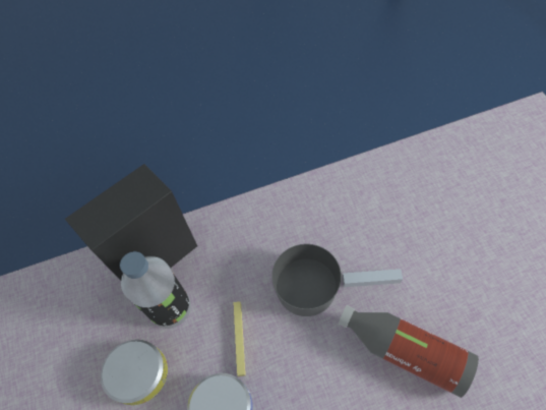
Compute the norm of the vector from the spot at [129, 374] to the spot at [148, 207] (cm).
roughly 23.5 cm
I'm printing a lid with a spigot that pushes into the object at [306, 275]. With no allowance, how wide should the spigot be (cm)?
roughly 10.2 cm
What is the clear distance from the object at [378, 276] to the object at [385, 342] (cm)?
roughly 4.1 cm
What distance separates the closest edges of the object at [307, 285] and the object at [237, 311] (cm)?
roughly 5.6 cm
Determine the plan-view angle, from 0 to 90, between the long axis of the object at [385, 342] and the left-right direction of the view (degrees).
roughly 29 deg
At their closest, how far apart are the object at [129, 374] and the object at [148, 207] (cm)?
roughly 7.7 cm
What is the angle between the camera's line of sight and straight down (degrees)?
roughly 30 deg
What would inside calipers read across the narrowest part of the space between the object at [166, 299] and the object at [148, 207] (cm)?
roughly 2.0 cm
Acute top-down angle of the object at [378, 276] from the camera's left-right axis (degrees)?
roughly 3 deg
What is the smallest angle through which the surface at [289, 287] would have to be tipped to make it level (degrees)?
roughly 0 deg
